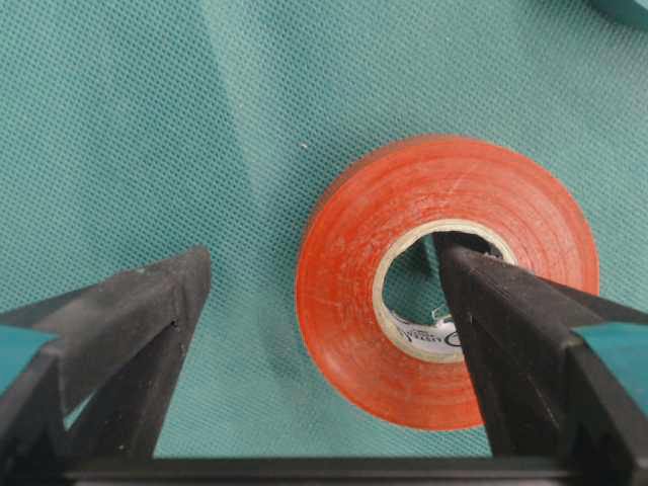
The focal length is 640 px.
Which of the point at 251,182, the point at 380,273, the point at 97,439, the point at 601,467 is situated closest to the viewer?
the point at 601,467

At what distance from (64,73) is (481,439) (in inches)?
5.98

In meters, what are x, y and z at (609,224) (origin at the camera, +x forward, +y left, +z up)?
(0.172, -0.079, 0.004)

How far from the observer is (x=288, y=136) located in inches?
6.57

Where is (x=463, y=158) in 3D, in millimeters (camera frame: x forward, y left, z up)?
(144, -33, 18)

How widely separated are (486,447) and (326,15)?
0.419 feet

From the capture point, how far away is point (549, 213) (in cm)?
14.7

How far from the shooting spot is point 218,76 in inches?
6.44

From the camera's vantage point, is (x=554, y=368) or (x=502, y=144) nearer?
(x=554, y=368)

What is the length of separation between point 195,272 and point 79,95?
2.20 inches

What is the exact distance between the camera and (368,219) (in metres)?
0.146

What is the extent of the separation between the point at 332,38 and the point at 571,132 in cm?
6.6

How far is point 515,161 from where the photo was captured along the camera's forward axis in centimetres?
14.4

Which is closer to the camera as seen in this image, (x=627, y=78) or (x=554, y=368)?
(x=554, y=368)

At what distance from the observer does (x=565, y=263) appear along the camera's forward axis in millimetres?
150

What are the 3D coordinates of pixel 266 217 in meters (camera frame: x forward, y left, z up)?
(0.171, 0.013, 0.005)

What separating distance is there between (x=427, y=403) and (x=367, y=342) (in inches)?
0.89

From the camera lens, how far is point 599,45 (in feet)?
0.534

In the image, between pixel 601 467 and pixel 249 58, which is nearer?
pixel 601 467

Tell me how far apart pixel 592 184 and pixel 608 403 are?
0.098 m

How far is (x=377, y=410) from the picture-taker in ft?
0.518

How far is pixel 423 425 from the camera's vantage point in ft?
0.523

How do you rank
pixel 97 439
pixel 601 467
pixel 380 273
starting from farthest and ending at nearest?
pixel 380 273, pixel 97 439, pixel 601 467
